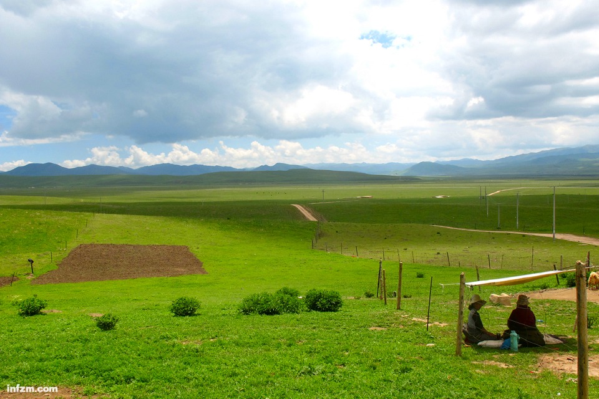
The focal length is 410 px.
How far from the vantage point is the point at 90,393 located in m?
9.87

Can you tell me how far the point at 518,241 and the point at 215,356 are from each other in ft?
183

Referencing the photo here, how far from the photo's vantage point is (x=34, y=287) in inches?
1246

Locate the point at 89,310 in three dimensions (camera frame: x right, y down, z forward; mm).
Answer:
(-11121, 5866, 21625)

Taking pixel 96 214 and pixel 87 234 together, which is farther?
pixel 96 214

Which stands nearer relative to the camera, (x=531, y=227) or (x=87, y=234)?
(x=87, y=234)

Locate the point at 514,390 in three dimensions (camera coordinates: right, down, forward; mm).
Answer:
(5055, 4498, 9602)

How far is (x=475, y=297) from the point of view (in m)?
13.4

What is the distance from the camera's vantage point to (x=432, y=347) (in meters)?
13.0

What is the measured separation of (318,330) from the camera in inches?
607

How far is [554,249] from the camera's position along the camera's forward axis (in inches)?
1922

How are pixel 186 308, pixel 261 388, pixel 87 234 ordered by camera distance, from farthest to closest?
pixel 87 234 → pixel 186 308 → pixel 261 388

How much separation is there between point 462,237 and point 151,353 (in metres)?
58.6

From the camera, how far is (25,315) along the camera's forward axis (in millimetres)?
19312

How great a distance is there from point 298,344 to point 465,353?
5198 millimetres

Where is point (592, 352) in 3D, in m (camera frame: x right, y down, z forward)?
(8.59, 4.49, 11.97)

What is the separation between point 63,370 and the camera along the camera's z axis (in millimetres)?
11008

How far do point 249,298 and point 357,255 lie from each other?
29512 mm

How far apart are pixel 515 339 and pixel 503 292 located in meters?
13.5

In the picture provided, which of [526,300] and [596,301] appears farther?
[596,301]

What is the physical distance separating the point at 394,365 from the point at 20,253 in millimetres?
46077

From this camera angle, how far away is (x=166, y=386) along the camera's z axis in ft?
33.4

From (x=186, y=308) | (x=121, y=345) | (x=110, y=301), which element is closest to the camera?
(x=121, y=345)
